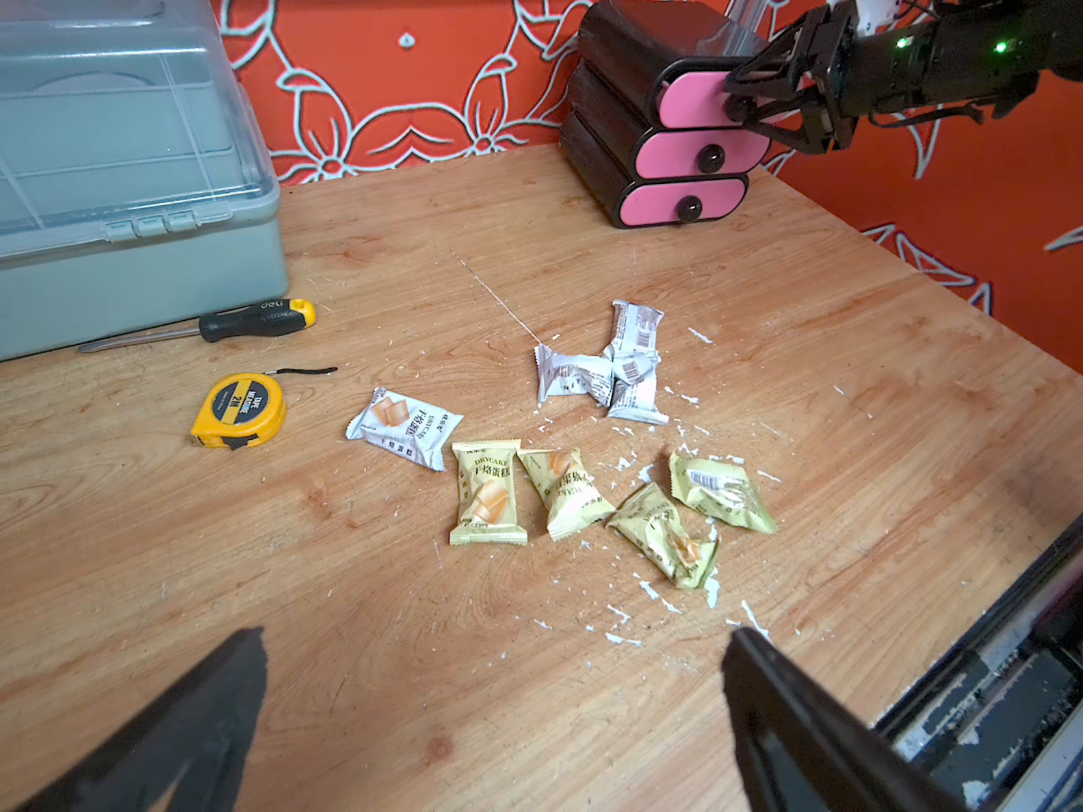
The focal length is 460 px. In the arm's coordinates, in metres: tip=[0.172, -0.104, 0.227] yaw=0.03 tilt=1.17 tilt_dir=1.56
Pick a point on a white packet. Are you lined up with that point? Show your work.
White packet: pixel (406, 425)
Where the gripper would land if it went straight down: (450, 745)
Gap right in the picture ~ -0.044 m
Gap up in the picture ~ 0.192 m
Picture right, in the arm's axes = (cos(yaw), sin(yaw)) = (cos(0.03), sin(0.03)) = (1.000, 0.030)
Picture up, in the arm's axes = (-sin(yaw), cos(yaw)) = (-0.030, 1.000)
Move = gap right * picture right + gap up * picture up = -0.044 * (1.000, 0.030) + 0.192 * (-0.030, 1.000) = (-0.050, 0.191) m
Goal = tip + move = (0.172, -0.104) + (-0.050, 0.191) = (0.122, 0.087) m
Distance to move = sqrt((-0.050)**2 + 0.191**2) = 0.197 m
Lined up (within 0.02 m)? 0.197 >= 0.02, so no
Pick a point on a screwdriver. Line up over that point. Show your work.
Screwdriver: pixel (278, 317)
Where the gripper would land if it went straight down: (450, 745)
Gap right in the picture ~ -0.171 m
Gap up in the picture ~ 0.294 m
Picture right, in the arm's axes = (cos(yaw), sin(yaw)) = (cos(0.03), sin(0.03)) = (1.000, 0.030)
Picture up, in the arm's axes = (-sin(yaw), cos(yaw)) = (-0.030, 1.000)
Move = gap right * picture right + gap up * picture up = -0.171 * (1.000, 0.030) + 0.294 * (-0.030, 1.000) = (-0.180, 0.289) m
Goal = tip + move = (0.172, -0.104) + (-0.180, 0.289) = (-0.008, 0.185) m
Distance to move = sqrt((-0.180)**2 + 0.289**2) = 0.340 m
Lined up before the move (within 0.02 m)? 0.340 >= 0.02, so no
